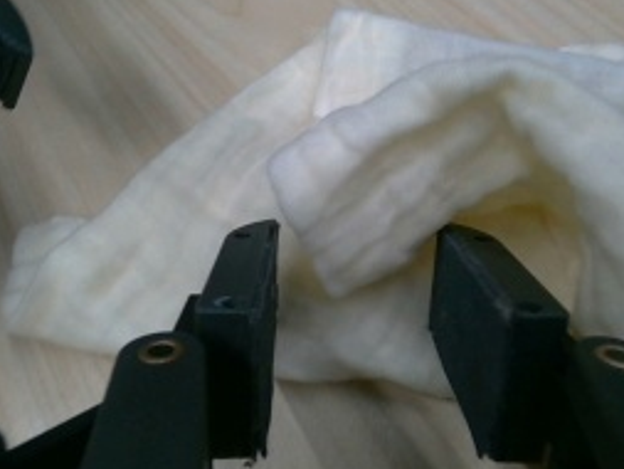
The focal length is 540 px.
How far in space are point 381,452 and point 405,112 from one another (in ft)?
0.214

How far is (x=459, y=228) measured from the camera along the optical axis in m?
0.085

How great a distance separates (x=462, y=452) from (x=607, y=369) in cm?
4.8

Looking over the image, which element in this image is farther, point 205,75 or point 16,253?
point 205,75

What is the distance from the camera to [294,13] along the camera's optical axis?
164 mm

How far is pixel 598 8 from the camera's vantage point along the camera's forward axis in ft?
0.502

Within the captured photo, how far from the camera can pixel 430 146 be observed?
3.08 inches

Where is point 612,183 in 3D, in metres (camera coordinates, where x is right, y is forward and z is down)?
(0.041, 0.073, -0.007)

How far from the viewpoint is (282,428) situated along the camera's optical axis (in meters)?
0.107

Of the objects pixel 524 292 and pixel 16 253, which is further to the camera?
pixel 16 253

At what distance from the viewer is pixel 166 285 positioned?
0.106 meters

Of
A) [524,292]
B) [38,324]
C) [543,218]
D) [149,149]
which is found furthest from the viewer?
[149,149]

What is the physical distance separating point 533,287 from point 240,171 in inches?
2.97

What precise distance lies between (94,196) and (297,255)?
69mm

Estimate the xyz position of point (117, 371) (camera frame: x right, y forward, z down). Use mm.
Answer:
(-22, 61, 16)

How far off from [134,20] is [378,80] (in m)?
0.094

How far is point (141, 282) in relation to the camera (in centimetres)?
11.3

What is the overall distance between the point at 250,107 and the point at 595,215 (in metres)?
0.078

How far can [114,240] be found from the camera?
0.119 m

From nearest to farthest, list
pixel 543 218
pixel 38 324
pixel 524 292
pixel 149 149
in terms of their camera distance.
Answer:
pixel 524 292 → pixel 543 218 → pixel 38 324 → pixel 149 149

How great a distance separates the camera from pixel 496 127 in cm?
7.7

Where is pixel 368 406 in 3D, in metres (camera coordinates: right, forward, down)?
(0.011, 0.107, 0.034)

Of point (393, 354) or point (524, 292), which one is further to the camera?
point (393, 354)
